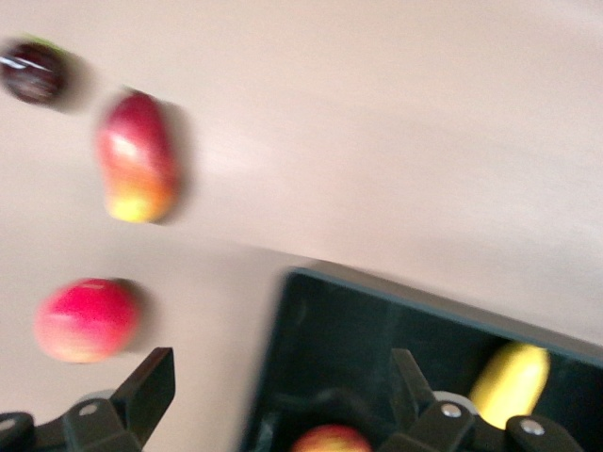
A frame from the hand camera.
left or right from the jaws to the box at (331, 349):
Right.
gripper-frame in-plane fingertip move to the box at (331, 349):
Right: 4 cm and down: 7 cm.
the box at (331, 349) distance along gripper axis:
18 cm.
